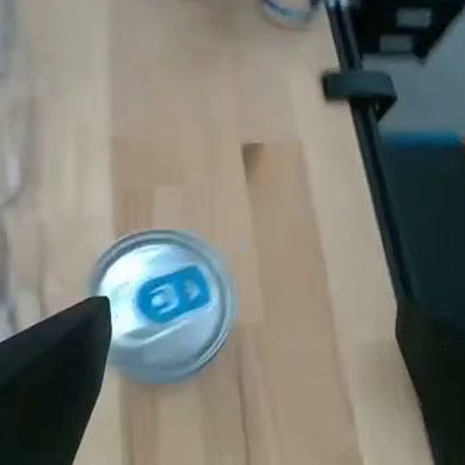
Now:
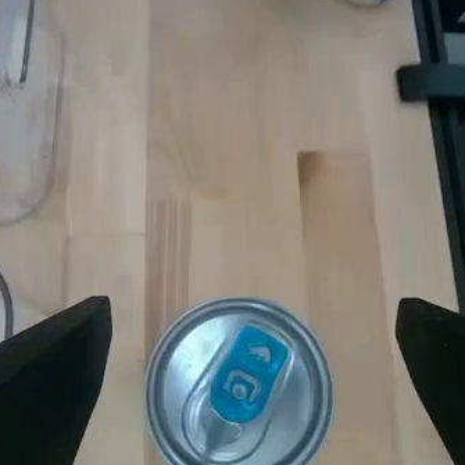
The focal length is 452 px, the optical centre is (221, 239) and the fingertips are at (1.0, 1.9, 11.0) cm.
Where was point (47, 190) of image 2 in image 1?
[24, 183]
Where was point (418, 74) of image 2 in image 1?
[339, 79]
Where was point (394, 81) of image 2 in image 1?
[320, 86]
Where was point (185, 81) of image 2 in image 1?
[140, 88]
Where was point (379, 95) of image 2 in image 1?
[308, 96]
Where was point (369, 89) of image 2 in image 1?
[299, 92]
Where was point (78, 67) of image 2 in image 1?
[45, 79]
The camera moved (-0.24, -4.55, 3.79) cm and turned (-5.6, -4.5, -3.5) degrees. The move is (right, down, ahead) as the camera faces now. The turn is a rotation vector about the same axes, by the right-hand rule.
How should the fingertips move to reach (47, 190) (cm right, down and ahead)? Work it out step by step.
In image 1: (24, 183)
Lens distortion: small
With the camera's turn undone = (24, 183) rotated by (5.6, 4.5, 3.5) degrees = (67, 129)
Shift in y = 129 - 190 = -61 px
Pixels from centre = 129 - 239 = -110 px
Depth = (focal length * move down - pixels from centre * move ahead) / shift = (452 * (-4.55) - (-110) * 3.79) / (-61) = (-2056.6 - (-416.9)) / (-61) = -1639.7 / (-61) = 26.9 cm
Right of the camera = (x - centre x) * depth / focal length = (47 - 221) * 26.9 / 452 = -10.4 cm
Down from the camera = (y - centre y) * depth / focal length = (190 - 239) * 26.9 / 452 = -2.9 cm
Offset = (right, down, depth) - fingertips = (-10.4, -2.9, 26.9) - (1.0, 1.9, 11.0) = (-11.4, -4.8, 15.9) cm
Would closing now pinch that exact spot? no
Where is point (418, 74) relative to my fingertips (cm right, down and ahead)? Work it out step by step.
In image 1: (339, 79)
Lens distortion: small
With the camera's turn undone = (339, 79) rotated by (5.6, 4.5, 3.5) degrees = (395, 32)
Shift in y = 32 - 74 = -42 px
Pixels from centre = 32 - 239 = -207 px
Depth = (focal length * move down - pixels from centre * move ahead) / shift = (452 * (-4.55) - (-207) * 3.79) / (-42) = (-2056.6 - (-784.53)) / (-42) = -1272.07 / (-42) = 30.3 cm
Right of the camera ~ 13.3 cm
Down from the camera ~ -11.2 cm
Offset = (right, down, depth) - fingertips = (13.3, -11.2, 30.3) - (1.0, 1.9, 11.0) = (12.3, -13.1, 19.3) cm
Would closing now pinch that exact spot? no
